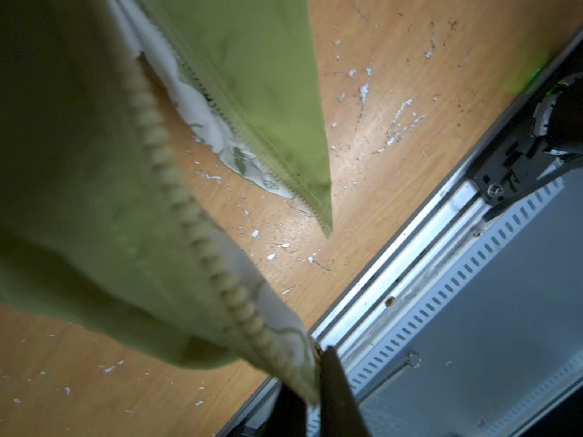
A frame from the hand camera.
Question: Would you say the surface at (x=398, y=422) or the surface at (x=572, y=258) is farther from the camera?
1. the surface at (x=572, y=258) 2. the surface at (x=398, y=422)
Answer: 2. the surface at (x=398, y=422)

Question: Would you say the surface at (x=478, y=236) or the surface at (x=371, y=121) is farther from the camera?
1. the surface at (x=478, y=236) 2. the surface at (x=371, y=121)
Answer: 1. the surface at (x=478, y=236)

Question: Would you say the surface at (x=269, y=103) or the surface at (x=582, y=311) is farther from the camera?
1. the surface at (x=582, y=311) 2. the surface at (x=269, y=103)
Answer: 1. the surface at (x=582, y=311)

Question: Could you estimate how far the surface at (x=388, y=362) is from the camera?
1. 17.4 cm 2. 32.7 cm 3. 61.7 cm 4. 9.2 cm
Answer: 2. 32.7 cm

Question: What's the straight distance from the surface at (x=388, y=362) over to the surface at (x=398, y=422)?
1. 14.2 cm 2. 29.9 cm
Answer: 1. 14.2 cm

